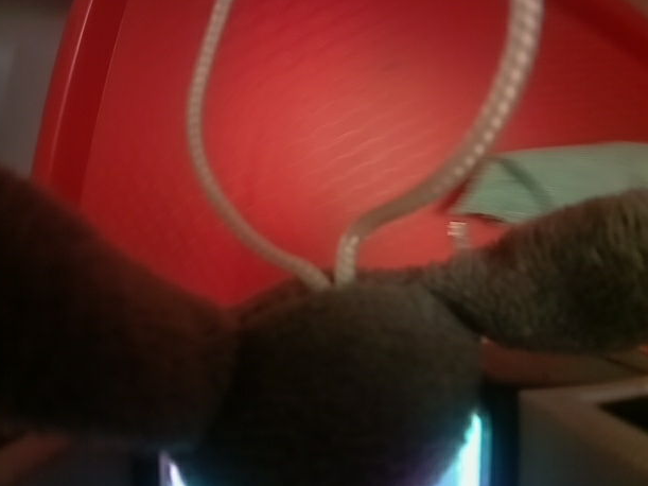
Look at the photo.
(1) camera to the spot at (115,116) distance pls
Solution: ~162 millimetres
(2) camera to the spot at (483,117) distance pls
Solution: ~175 millimetres
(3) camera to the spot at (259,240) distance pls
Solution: ~177 millimetres
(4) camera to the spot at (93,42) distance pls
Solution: ~149 millimetres
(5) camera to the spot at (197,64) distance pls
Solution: ~161 millimetres
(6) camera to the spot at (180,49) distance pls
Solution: ~159 millimetres
